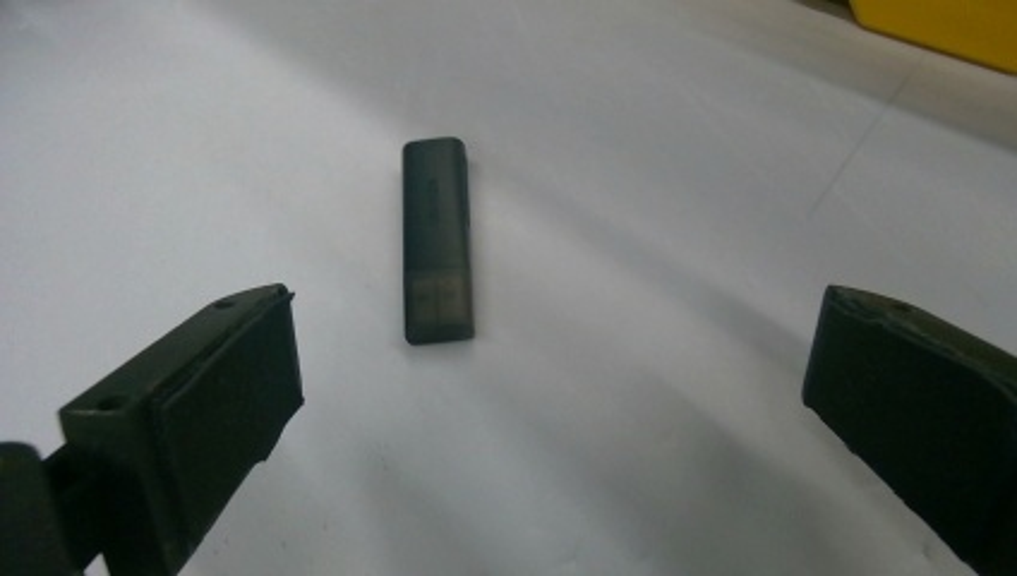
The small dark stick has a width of 16 millimetres.
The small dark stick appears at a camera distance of 130 millimetres.
